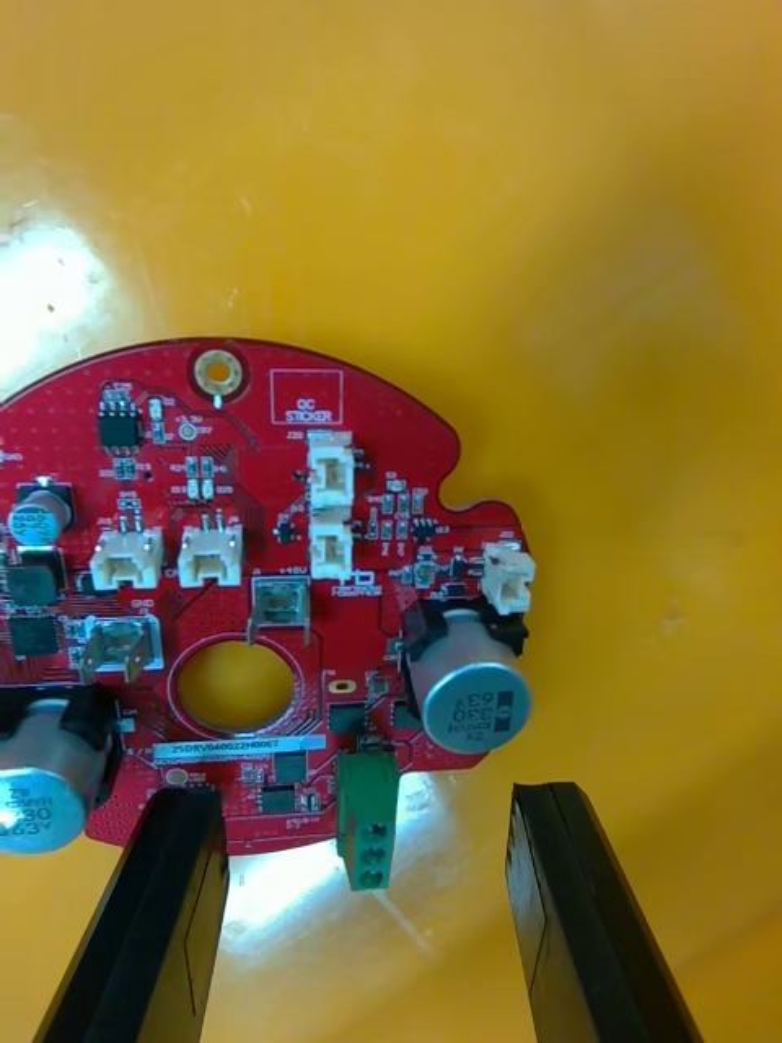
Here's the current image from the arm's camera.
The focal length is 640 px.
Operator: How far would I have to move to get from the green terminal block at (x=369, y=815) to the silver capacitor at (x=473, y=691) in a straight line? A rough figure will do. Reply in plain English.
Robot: It's about 3 centimetres.
